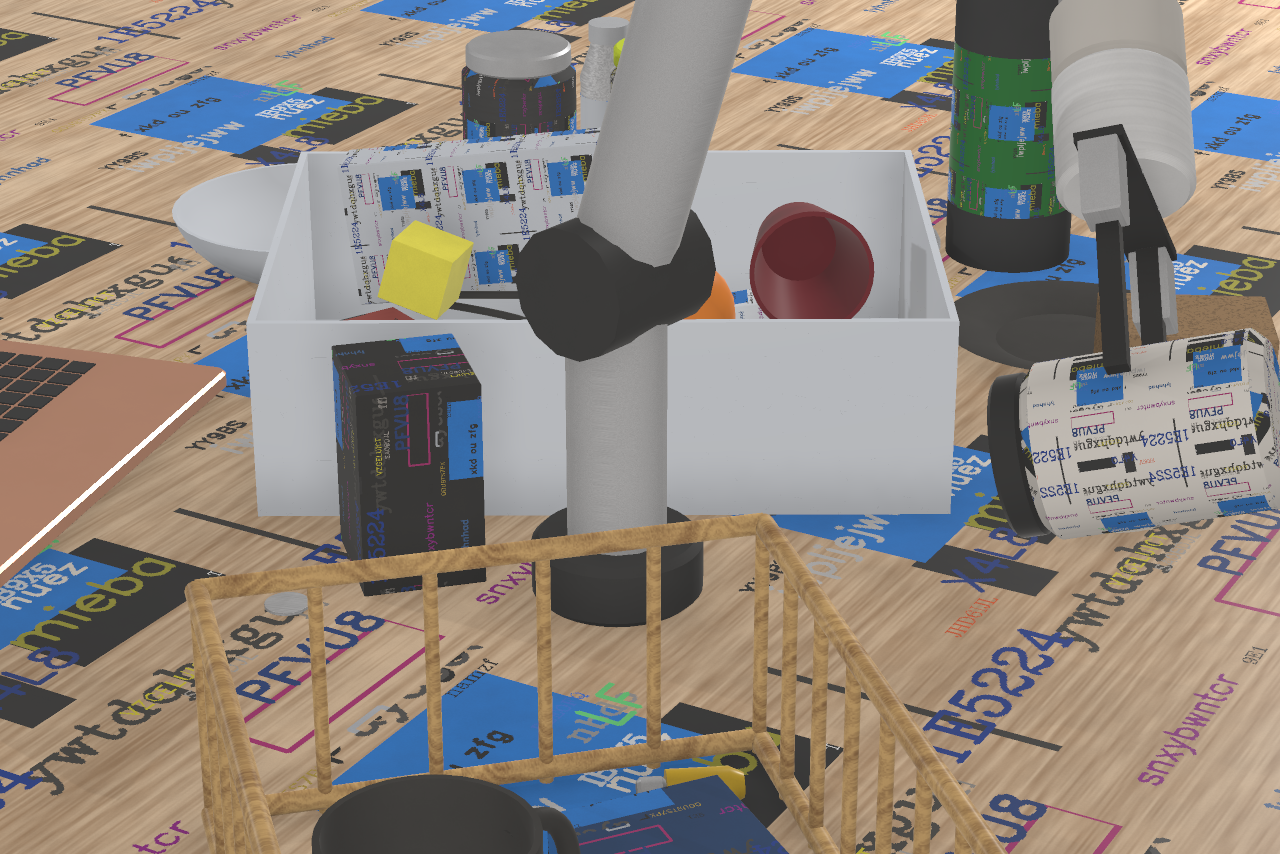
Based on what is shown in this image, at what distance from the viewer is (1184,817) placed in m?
1.364

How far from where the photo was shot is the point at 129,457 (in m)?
1.712

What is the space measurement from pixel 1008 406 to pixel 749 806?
235 mm

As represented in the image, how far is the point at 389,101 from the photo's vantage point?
2377 mm

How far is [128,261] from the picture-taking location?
80.31 inches

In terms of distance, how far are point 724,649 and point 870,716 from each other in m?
0.101

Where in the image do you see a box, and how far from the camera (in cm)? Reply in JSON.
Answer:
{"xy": [408, 453], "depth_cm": 154.3}

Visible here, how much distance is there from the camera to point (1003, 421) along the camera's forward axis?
1.293 metres

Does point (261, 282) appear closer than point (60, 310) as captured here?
Yes

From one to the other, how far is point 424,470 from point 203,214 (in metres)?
0.555

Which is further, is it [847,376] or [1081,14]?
[847,376]

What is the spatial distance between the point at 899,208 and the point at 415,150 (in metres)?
0.326

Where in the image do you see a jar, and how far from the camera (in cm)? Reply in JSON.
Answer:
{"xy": [1138, 437], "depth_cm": 126.6}

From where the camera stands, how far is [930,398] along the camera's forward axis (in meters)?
1.635

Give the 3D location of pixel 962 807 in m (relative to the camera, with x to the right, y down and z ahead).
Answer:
(0.126, 0.149, 1.128)

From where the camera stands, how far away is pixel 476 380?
60.68 inches

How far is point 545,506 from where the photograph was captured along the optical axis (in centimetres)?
166.1

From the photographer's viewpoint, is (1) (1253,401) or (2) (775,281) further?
(2) (775,281)

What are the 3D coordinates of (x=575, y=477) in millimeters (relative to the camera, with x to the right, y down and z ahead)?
(-34, 27, 1531)
